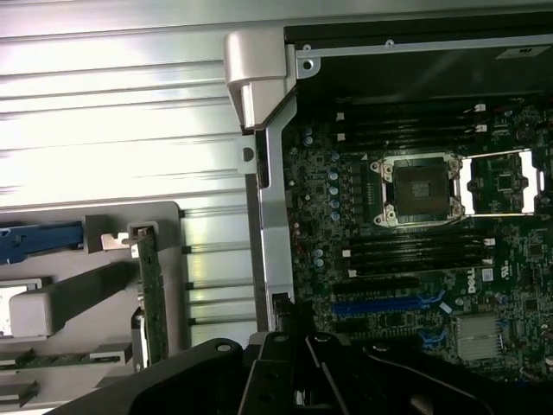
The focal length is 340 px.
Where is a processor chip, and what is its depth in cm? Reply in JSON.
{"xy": [421, 186], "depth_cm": 35.1}
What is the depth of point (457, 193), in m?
0.347
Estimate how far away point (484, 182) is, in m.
0.355
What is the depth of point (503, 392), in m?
0.076
